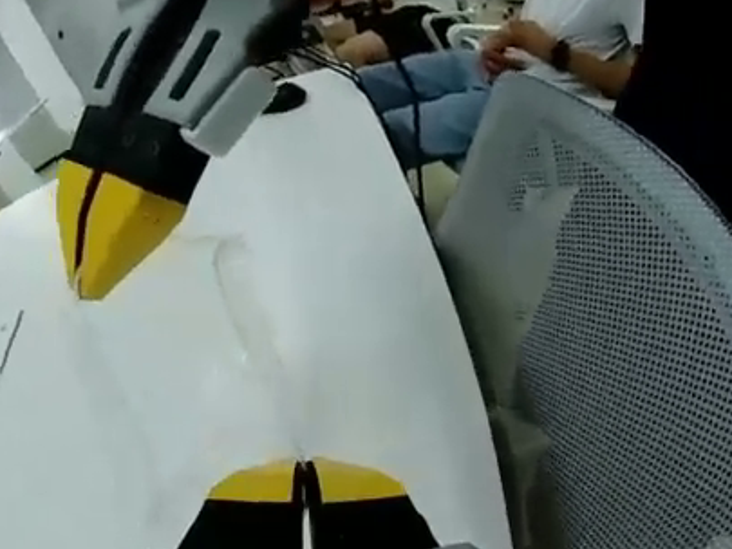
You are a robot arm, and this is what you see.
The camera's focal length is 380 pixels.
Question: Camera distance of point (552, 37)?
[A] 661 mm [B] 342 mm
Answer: A

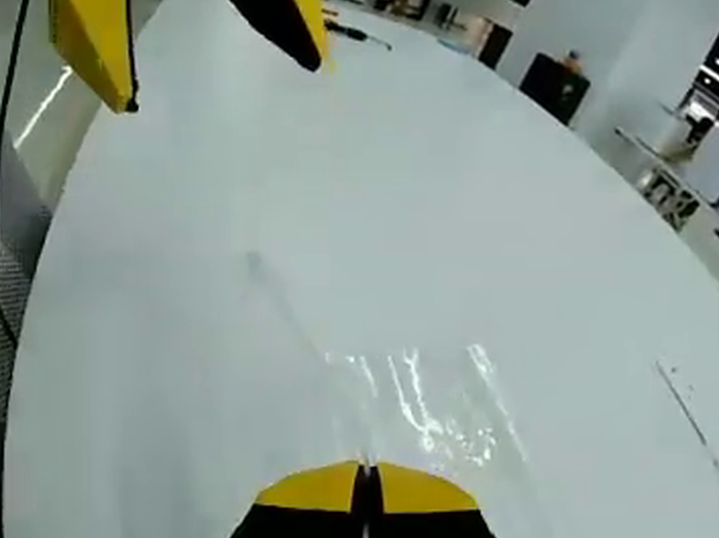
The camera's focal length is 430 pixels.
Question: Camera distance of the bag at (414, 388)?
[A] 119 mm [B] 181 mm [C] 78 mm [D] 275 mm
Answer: D

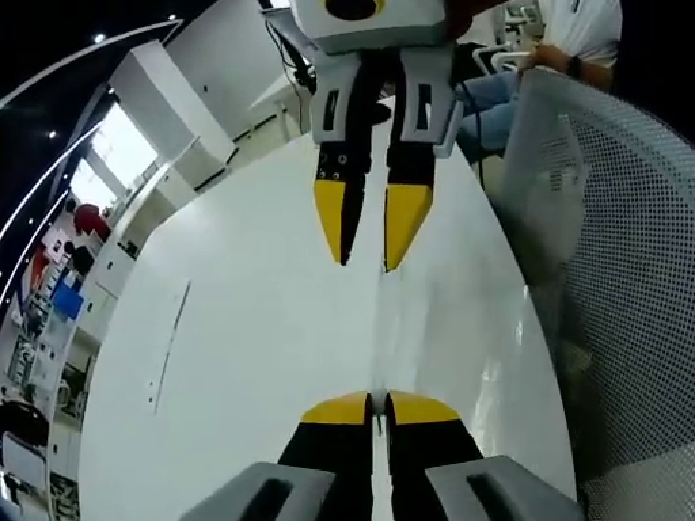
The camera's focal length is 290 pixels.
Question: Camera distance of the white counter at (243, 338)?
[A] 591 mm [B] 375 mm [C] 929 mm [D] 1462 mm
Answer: B

